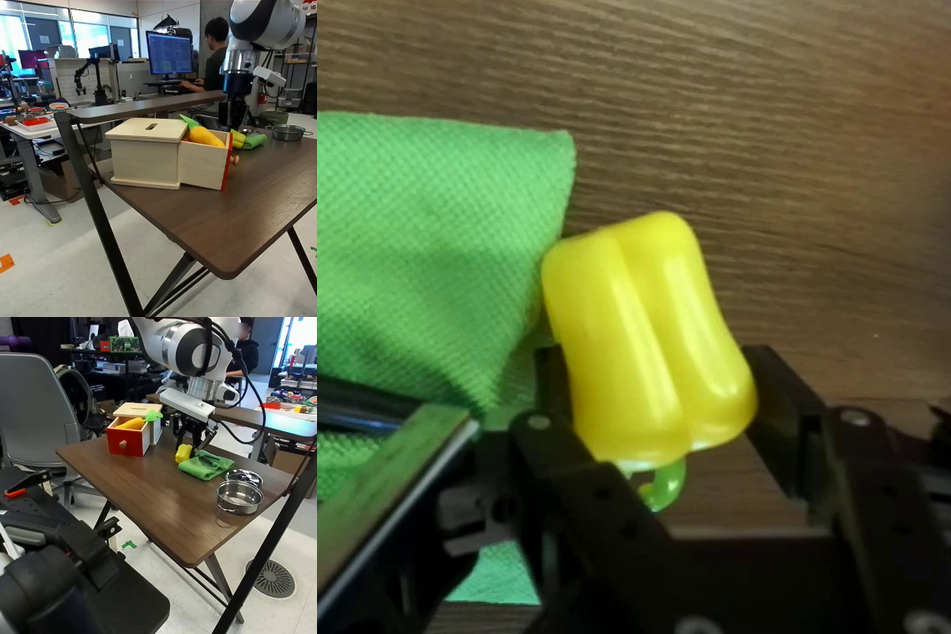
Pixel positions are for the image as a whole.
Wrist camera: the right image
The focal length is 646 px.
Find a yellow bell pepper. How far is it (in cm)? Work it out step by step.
Location: (645, 343)
Opposite edges: (607, 226), (681, 459)
Size in pixels = √((681 - 607)² + (459 - 226)²) = 244 px
Real size ≈ 5.9 cm
Depth = focal length × real size / size in pixels = 646 × 5.9 / 244 = 15.6 cm
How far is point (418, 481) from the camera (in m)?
0.104
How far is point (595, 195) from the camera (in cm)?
19.6
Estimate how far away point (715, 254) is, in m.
0.210
